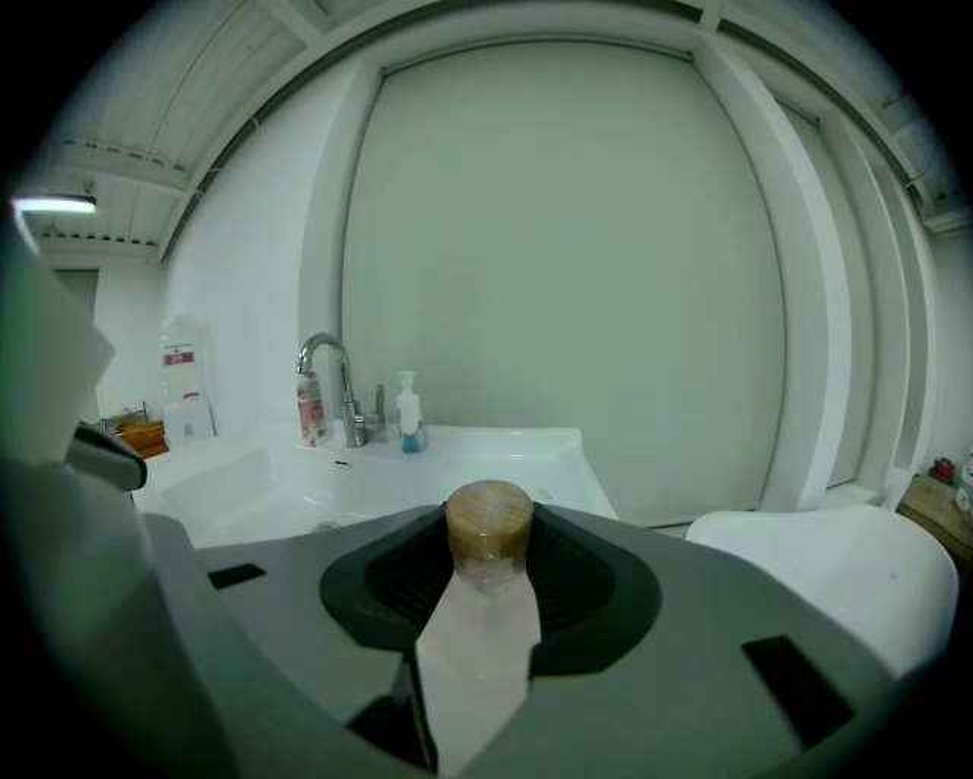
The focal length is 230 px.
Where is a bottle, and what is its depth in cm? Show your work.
Position in the image: (411, 414)
Edge pixels: (403, 371), (415, 452)
Size in pixels = sqrt((415 - 403)^2 + (452 - 371)^2) = 82 px
True size: about 16.9 cm
Distance from the camera = focal length * true size / size in pixels = 230 * 16.9 / 82 = 47.4 cm
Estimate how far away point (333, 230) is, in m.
0.628
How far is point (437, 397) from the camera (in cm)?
68.5
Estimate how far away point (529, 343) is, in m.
0.616
